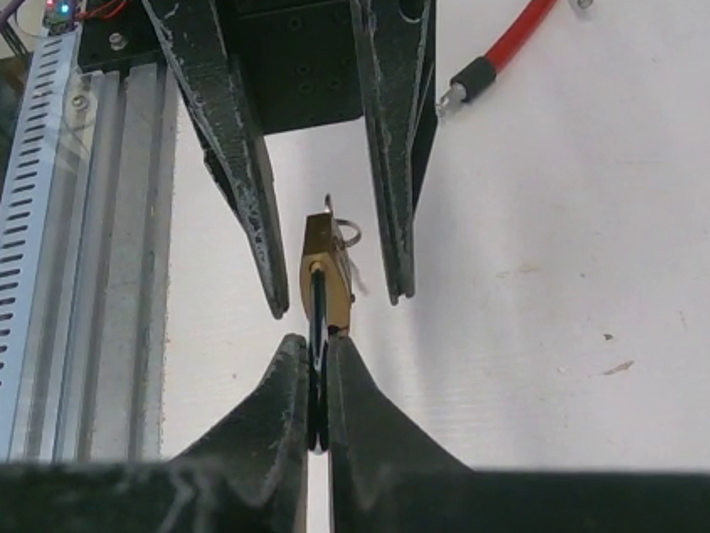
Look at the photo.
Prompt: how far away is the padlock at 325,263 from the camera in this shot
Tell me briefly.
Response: From the lens, the padlock at 325,263 is about 17.5 cm away.

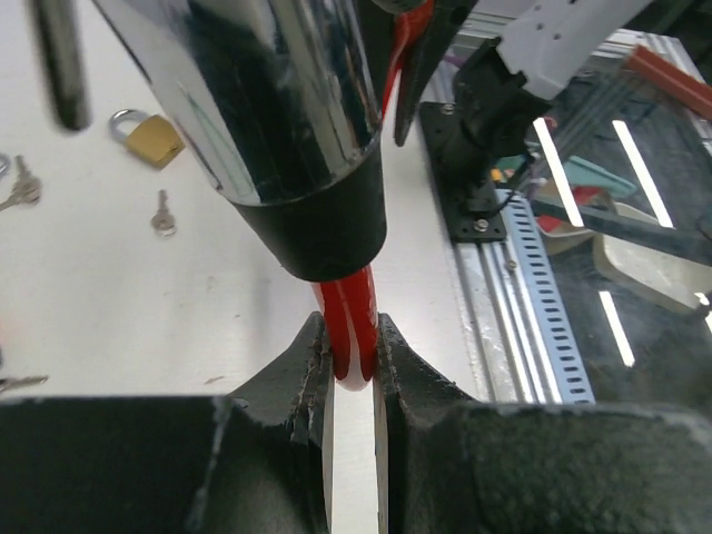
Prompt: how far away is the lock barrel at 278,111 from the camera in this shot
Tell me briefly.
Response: From the lens, the lock barrel at 278,111 is about 6.0 cm away.

